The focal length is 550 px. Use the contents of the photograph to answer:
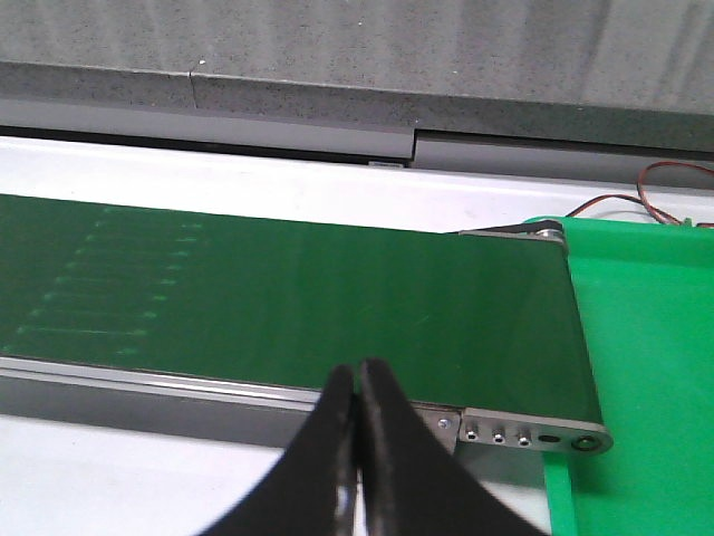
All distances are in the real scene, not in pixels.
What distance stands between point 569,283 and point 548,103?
0.212 m

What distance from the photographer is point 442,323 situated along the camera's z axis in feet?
1.161

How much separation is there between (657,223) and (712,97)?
0.129 m

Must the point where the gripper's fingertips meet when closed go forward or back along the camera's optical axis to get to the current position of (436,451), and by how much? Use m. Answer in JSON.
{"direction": "back", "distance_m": 0.038}

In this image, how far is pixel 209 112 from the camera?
576 mm

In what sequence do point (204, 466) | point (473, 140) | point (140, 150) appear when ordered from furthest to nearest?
point (140, 150), point (473, 140), point (204, 466)

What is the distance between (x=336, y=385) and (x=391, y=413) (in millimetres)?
15

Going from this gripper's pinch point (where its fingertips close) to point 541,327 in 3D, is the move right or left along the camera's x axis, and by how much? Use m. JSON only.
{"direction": "right", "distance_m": 0.117}

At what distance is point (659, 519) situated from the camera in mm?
329

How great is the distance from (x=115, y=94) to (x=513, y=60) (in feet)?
1.361

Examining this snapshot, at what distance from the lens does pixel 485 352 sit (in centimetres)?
33.7

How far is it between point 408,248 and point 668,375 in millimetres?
210

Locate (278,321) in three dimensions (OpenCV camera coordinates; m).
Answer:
(-0.048, 0.042, 0.354)

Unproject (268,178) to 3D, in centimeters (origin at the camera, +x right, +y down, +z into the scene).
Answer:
(-9.1, -8.2, 58.5)

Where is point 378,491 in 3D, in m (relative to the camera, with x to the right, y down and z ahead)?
(0.003, 0.032, 0.075)

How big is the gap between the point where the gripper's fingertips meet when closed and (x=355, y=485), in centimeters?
3.7

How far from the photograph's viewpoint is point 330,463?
0.076 meters

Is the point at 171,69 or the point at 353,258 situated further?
the point at 171,69

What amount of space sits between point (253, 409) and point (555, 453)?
0.182 m

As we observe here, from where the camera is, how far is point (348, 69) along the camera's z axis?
1.833 ft

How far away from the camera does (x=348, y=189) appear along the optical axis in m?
0.572

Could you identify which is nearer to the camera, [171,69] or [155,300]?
[155,300]

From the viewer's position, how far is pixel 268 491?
0.228ft

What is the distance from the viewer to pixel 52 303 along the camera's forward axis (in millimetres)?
361

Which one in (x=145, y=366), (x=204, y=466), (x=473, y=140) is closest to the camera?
(x=145, y=366)

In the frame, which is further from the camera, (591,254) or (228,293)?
(591,254)

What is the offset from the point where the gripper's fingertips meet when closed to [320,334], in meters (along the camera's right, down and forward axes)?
(-0.024, 0.018, 0.230)
